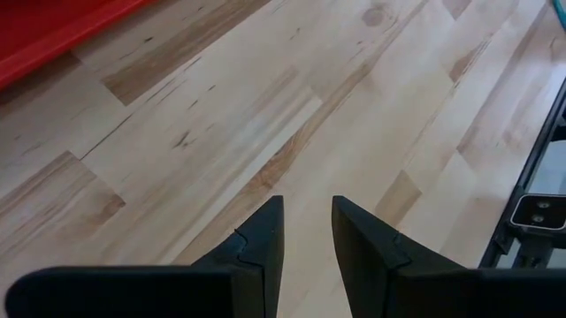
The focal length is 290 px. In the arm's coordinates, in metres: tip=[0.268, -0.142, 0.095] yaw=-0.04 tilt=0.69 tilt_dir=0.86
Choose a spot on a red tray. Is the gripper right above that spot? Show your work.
Red tray: pixel (46, 26)
Going straight down, the gripper lands at: (234, 211)
Offset right in the picture ≈ -0.115 m
Offset up in the picture ≈ 0.104 m
Picture right, in the arm's axes = (cos(yaw), sin(yaw)) = (cos(-0.04), sin(-0.04)) = (0.999, -0.040)
Picture up, in the arm's axes = (-sin(yaw), cos(yaw)) = (0.040, 0.999)
Move = offset right × picture right + offset up × picture up = -0.115 × (0.999, -0.040) + 0.104 × (0.040, 0.999) = (-0.111, 0.108) m
New position = tip + move = (0.268, -0.142) + (-0.111, 0.108) = (0.157, -0.034) m
Distance to move = √((-0.111)² + 0.108²) = 0.155 m
Lined up (within 0.02 m)? 0.155 ≥ 0.02, so no
